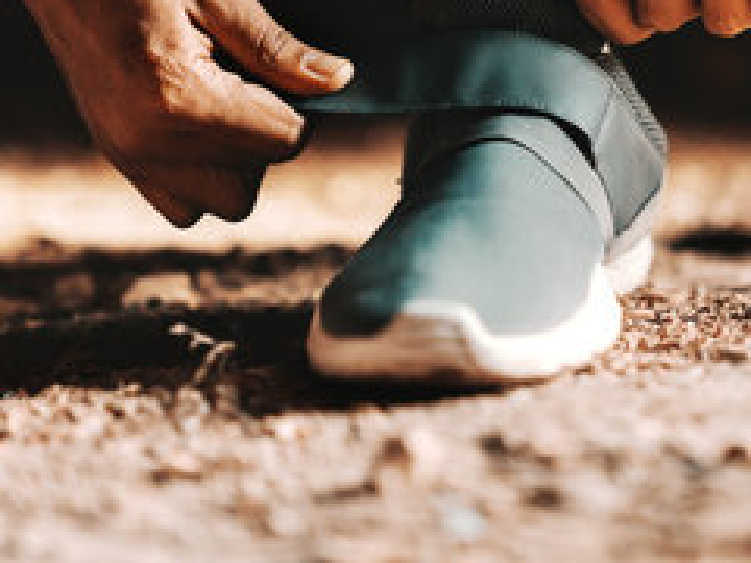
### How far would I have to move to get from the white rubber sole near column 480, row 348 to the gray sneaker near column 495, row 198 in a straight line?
I get 8.0 centimeters.

